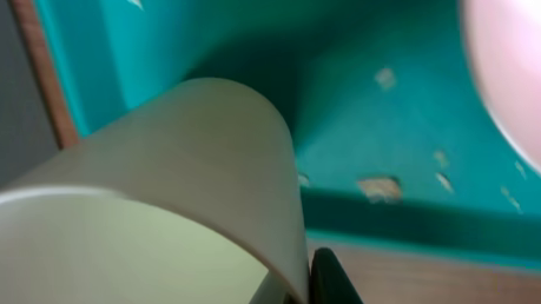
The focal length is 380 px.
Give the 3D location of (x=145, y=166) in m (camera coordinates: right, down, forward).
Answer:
(-0.023, 0.003, 0.074)

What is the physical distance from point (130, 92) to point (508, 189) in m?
0.15

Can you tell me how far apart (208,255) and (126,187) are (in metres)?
0.07

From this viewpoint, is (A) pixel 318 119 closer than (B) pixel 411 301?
Yes

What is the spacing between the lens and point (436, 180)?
0.470 ft

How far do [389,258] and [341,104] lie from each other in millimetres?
80

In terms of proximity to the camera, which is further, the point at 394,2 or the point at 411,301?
the point at 411,301

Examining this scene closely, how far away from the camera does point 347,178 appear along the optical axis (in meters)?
0.15

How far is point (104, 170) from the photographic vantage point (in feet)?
0.24

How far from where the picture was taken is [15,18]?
6.55 inches

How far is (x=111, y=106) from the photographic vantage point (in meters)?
0.16

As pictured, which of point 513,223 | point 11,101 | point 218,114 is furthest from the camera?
point 11,101

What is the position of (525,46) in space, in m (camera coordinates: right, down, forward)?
(0.076, -0.031, 0.105)

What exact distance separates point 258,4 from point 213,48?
0.081 ft

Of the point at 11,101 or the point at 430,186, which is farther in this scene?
the point at 11,101

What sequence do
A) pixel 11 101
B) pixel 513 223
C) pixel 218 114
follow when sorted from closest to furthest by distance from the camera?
pixel 218 114 → pixel 513 223 → pixel 11 101

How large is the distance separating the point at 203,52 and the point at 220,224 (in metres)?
0.09

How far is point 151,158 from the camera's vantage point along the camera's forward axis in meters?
0.08

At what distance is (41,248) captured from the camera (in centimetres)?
10.7

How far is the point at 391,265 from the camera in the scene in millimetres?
175

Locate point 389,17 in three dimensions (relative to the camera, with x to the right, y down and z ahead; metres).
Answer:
(0.038, -0.044, 0.118)

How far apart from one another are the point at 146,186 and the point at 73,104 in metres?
0.11

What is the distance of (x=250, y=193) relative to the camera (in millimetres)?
81
